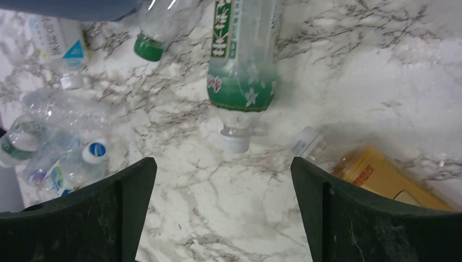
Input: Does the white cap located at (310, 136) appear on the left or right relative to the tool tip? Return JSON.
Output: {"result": "right"}
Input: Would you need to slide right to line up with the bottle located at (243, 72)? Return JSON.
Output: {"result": true}
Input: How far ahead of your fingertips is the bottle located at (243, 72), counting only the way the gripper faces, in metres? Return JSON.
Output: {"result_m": 0.080}
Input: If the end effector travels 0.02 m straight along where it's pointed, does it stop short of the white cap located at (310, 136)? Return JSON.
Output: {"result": true}
